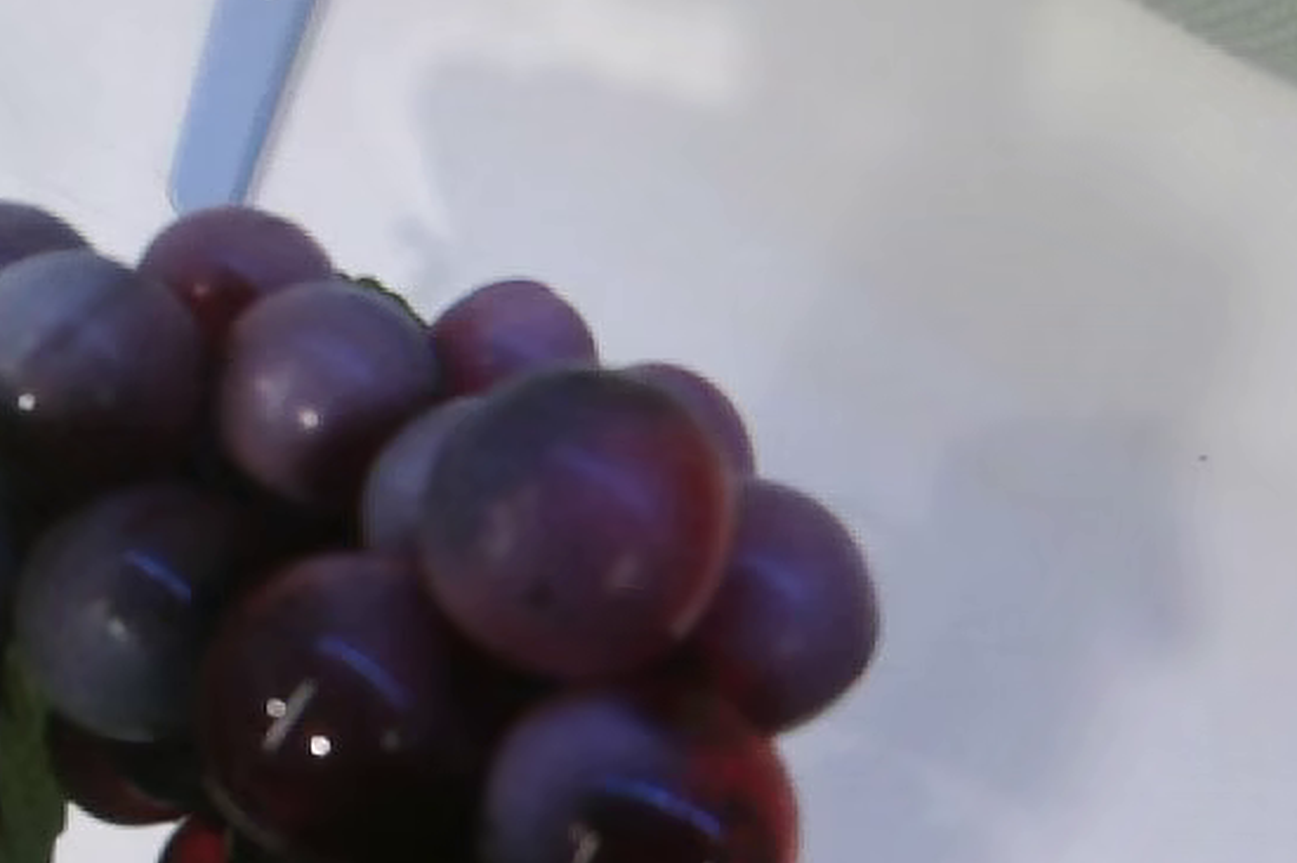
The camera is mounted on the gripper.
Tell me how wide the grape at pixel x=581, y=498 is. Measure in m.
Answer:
0.022 meters.
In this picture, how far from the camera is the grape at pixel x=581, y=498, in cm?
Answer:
7.7 centimeters.
